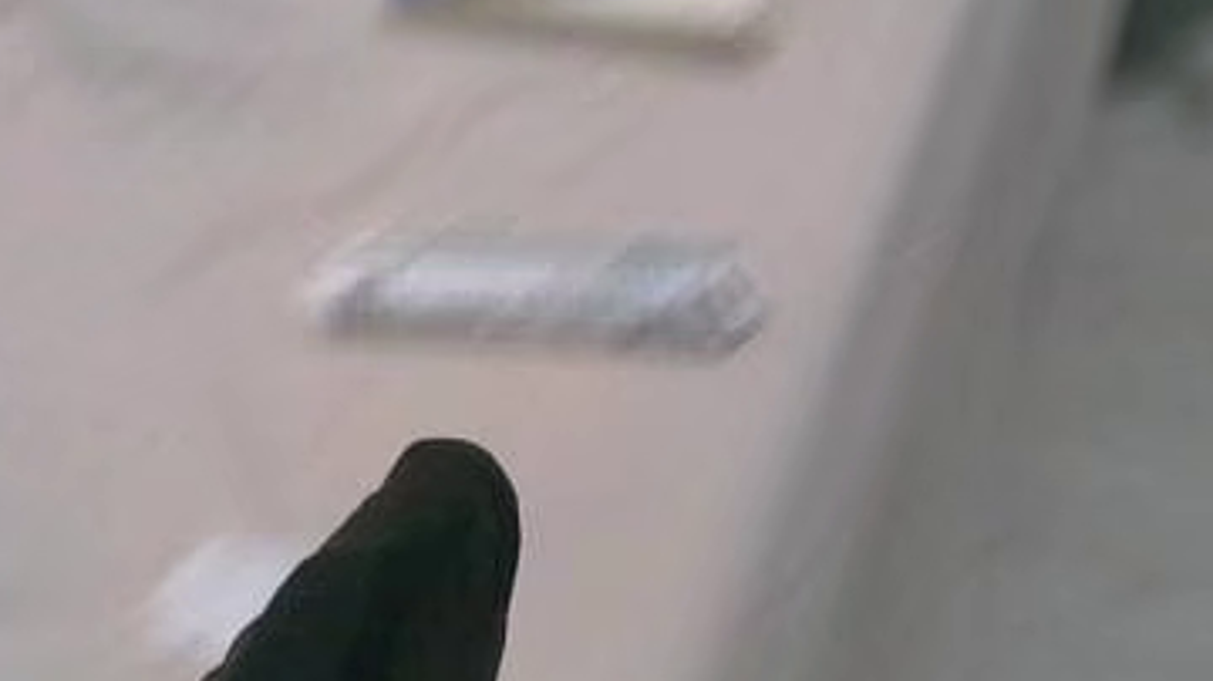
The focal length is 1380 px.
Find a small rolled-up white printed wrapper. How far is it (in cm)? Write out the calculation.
Location: (635, 294)
Endpoints: (315, 275), (763, 301)
Apparent size = sqrt((763 - 315)**2 + (301 - 275)**2) = 449 px
True size ~ 16.5 cm
Depth = focal length * true size / apparent size = 1380 * 16.5 / 449 = 50.7 cm
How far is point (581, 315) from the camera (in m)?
0.49
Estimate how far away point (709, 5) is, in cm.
54.2
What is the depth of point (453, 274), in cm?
49.7
